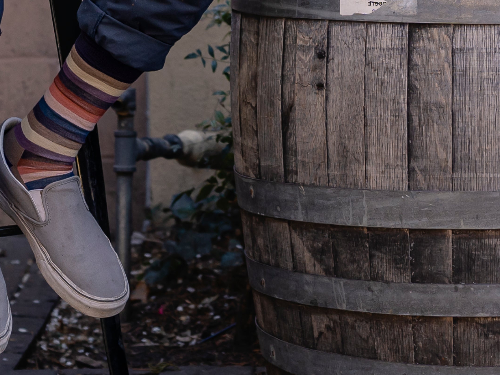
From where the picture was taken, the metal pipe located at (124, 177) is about 1.92 m away.
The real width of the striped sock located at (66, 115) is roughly 0.07 m.
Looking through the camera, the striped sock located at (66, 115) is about 1.30 m away.
